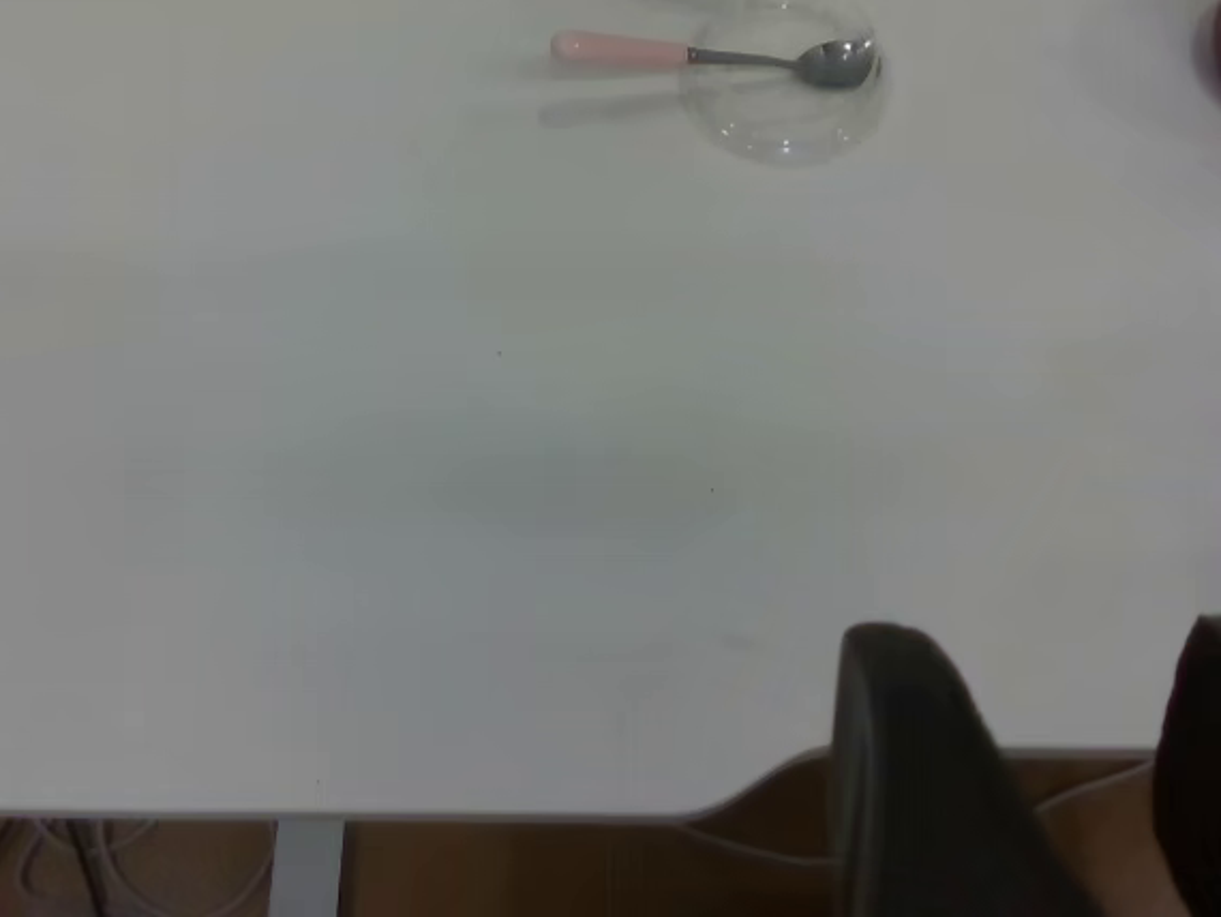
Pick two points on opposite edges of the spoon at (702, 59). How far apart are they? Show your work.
Physical size ≈ 14.0 cm
Edge pixels: (551, 55), (872, 64)
Size in pixels = √((872 − 551)² + (64 − 55)²) = 321 px
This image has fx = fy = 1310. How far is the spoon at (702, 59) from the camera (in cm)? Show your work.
Distance = focal length × physical size / size in pixels = 1310 × 14.0 / 321 = 57.1 cm
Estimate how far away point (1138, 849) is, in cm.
126.3
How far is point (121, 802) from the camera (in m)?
0.453
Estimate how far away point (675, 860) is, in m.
1.273
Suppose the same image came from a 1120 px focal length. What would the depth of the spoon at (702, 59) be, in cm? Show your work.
Distance = focal length × physical size / size in pixels = 1120 × 14.0 / 321 = 48.8 cm
